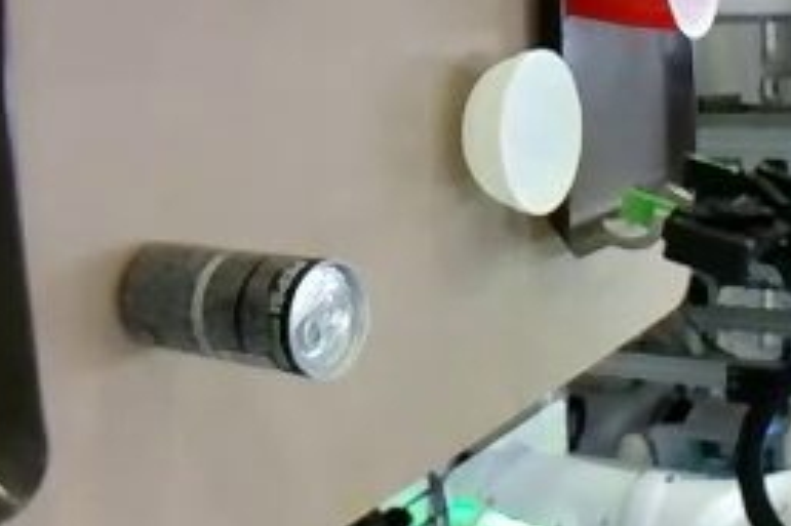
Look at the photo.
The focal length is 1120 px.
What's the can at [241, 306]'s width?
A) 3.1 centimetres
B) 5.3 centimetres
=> B)
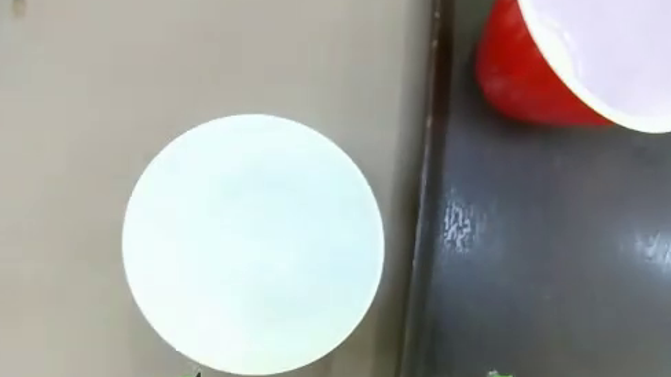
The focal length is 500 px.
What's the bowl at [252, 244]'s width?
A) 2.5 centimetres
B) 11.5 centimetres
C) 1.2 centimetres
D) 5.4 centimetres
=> B)
